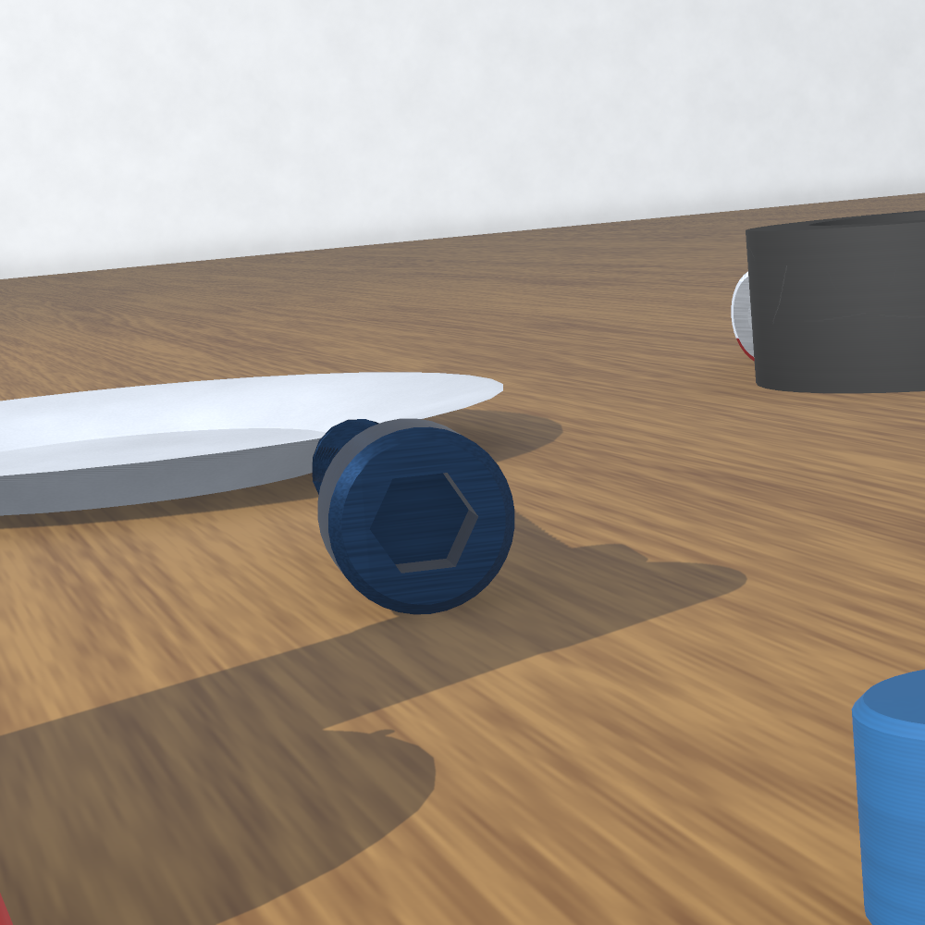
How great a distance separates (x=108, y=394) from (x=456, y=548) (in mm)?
338

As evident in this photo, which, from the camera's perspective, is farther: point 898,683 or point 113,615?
point 113,615

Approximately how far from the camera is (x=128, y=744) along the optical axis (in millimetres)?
281

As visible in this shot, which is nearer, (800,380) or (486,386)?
(486,386)

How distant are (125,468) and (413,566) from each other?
0.150 metres

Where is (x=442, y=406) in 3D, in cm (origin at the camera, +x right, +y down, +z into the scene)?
(-0.5, -1.5, 55.4)

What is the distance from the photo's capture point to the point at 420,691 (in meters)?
0.296

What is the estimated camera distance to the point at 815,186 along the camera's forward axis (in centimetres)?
316.6

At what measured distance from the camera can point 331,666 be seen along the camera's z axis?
0.317m

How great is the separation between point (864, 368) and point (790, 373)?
0.028 m

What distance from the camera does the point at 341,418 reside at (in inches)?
23.80

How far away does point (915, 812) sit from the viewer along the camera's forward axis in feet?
0.592

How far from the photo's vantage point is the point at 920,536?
380 mm

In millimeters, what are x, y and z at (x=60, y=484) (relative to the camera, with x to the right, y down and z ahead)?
(-94, 5, 497)

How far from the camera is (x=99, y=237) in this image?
2.865 meters

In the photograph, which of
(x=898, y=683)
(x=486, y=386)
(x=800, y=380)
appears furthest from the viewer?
(x=800, y=380)

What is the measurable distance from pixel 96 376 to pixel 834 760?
725 millimetres

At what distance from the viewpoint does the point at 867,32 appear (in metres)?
3.166

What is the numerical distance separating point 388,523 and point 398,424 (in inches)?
0.65

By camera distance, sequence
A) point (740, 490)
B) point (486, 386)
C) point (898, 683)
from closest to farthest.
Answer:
point (898, 683), point (740, 490), point (486, 386)

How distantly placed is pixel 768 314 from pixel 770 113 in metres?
2.561

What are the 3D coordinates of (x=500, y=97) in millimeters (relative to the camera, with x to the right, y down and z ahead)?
(54, -517, 3010)

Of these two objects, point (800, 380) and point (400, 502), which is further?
point (800, 380)
